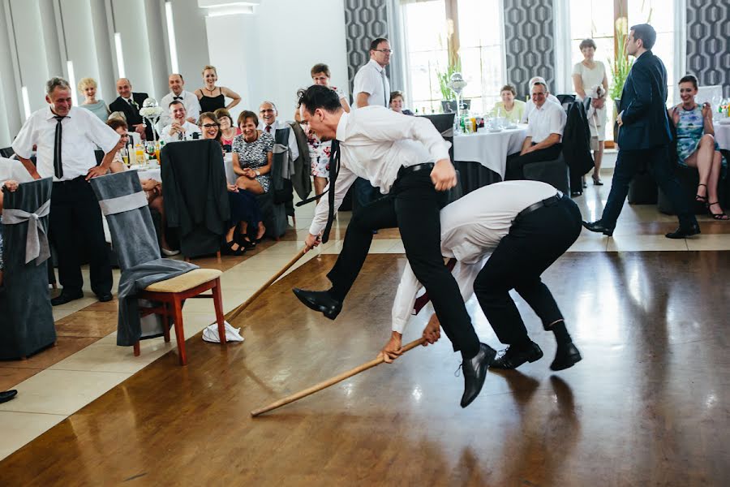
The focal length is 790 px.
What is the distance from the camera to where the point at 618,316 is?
4.11 m

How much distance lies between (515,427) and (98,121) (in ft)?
12.2

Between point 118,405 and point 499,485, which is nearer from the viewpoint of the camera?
point 499,485

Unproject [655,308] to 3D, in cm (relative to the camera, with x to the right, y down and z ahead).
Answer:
(154, 34, 422)

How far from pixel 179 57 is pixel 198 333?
24.0 feet

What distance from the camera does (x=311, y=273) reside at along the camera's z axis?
561cm

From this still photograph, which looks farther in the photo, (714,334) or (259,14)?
(259,14)

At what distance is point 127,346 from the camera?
414 cm

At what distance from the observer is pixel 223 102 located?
29.1 ft

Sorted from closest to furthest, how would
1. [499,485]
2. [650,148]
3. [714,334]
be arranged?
1. [499,485]
2. [714,334]
3. [650,148]

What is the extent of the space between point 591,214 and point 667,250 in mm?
1484

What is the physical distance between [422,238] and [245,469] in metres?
1.05

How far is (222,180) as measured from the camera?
6.29 meters

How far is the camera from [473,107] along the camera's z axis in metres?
10.8

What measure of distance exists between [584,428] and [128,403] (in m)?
1.93

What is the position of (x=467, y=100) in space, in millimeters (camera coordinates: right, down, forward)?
(1378, -1922, 10664)

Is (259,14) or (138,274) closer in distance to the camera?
(138,274)

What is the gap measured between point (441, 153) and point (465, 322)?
2.15ft

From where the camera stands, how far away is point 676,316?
4.06 meters

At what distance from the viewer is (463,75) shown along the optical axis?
35.3 feet

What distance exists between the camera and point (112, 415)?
132 inches

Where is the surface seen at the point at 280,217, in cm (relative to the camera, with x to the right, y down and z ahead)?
(-75, -22, 698)

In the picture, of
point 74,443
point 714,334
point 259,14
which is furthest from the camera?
point 259,14
